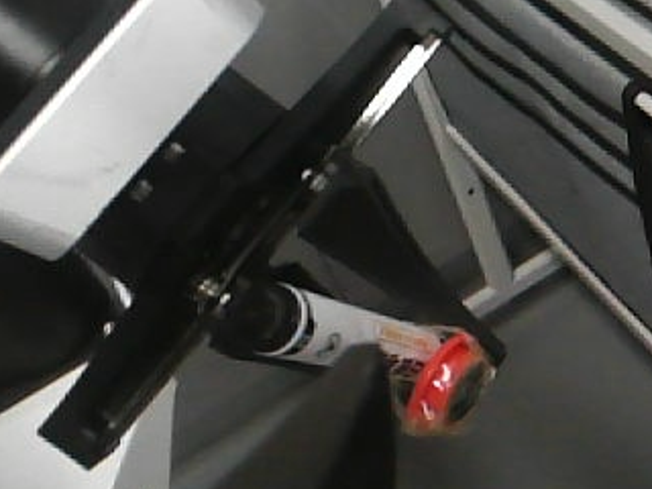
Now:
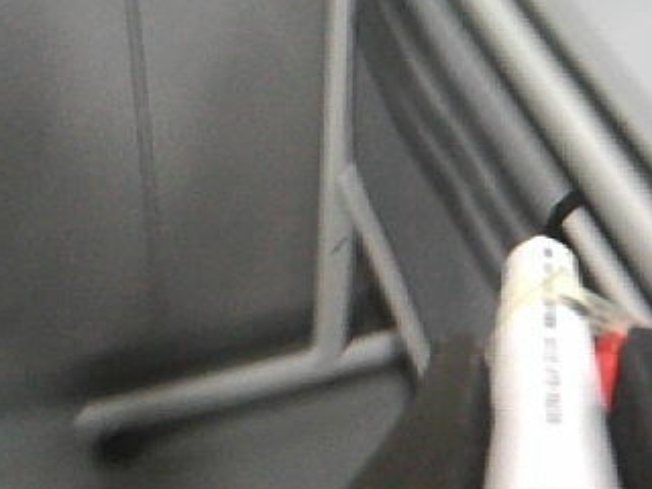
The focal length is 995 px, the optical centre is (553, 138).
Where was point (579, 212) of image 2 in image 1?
[645, 93]
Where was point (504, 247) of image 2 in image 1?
[598, 141]
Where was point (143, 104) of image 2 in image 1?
hidden
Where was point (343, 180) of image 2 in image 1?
[450, 130]
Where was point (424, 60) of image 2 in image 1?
[469, 6]
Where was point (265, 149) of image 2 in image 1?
[375, 132]
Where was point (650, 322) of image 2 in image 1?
out of view
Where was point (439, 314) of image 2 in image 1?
[572, 217]
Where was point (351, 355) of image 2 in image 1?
[523, 277]
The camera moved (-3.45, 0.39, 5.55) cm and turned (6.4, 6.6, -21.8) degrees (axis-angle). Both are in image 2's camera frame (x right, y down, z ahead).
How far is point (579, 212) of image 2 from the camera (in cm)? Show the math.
Match in image 1: (645, 93)
Lens distortion: small
Corrected for the turn = (645, 93) rotated by (-6.4, -6.6, 21.8) degrees = (522, 217)
Disparity in x = 522 − 579 = -57 px
Pixels from centre = 522 − 553 = -31 px
Depth = (focal length × move right − pixels from centre × move ahead) ÷ disparity = (995 × (-3.45) − (-31) × 5.55) ÷ (-57) = (-3432.75 − (-172.05)) ÷ (-57) = -3260.7 ÷ (-57) = 57.2 cm
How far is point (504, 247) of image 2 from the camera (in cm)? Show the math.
Match in image 1: (598, 141)
Lens distortion: small
Corrected for the turn = (598, 141) rotated by (-6.4, -6.6, 21.8) degrees = (460, 245)
Disparity in x = 460 − 504 = -44 px
Pixels from centre = 460 − 553 = -93 px
Depth = (focal length × move right − pixels from centre × move ahead) ÷ disparity = (995 × (-3.45) − (-93) × 5.55) ÷ (-44) = (-3432.75 − (-516.15)) ÷ (-44) = -2916.6 ÷ (-44) = 66.3 cm
